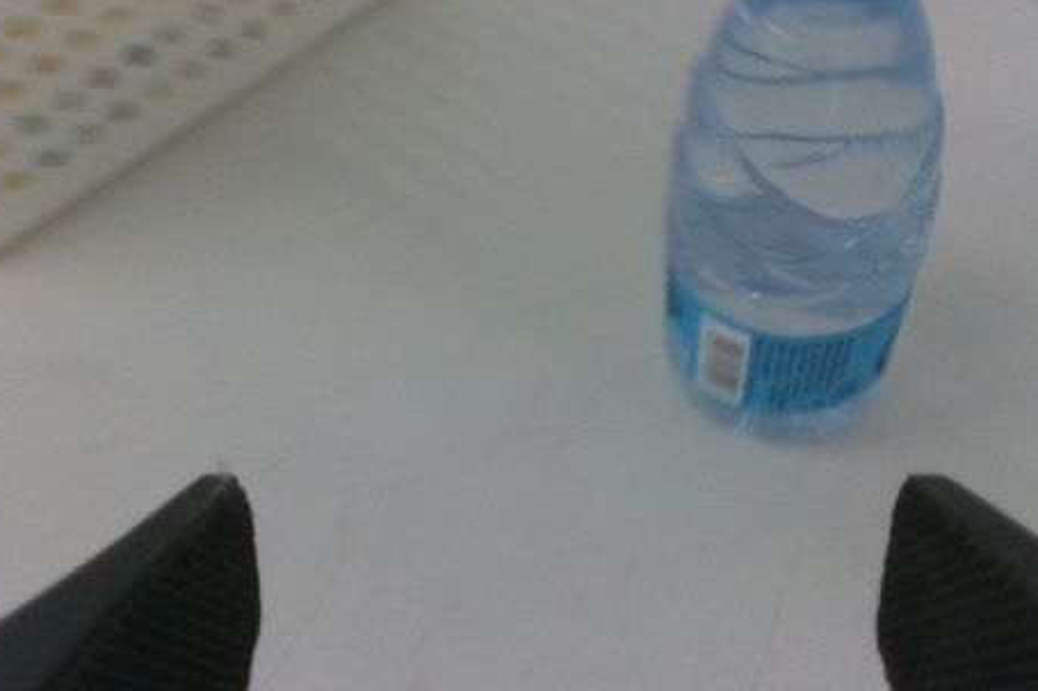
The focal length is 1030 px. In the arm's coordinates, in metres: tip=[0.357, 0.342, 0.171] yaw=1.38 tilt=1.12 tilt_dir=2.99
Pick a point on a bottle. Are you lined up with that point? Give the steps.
Bottle: at (772, 151)
Going straight down, the gripper lands: below the picture
Error right in the picture ≈ 0.048 m
Error up in the picture ≈ 0.119 m
Picture right, in the arm's axes = (cos(yaw), sin(yaw)) = (cos(1.38), sin(1.38)) = (0.190, 0.982)
Picture up, in the arm's axes = (-sin(yaw), cos(yaw)) = (-0.982, 0.190)
Move = error right · picture right + error up · picture up = 0.048 · (0.190, 0.982) + 0.119 · (-0.982, 0.190) = (-0.108, 0.070) m
New position = tip + move = (0.357, 0.342) + (-0.108, 0.070) = (0.249, 0.412) m
Length of the move = √((-0.108)² + 0.070²) = 0.129 m
Lined up (within 0.02 m)? 0.129 ≥ 0.02, so no
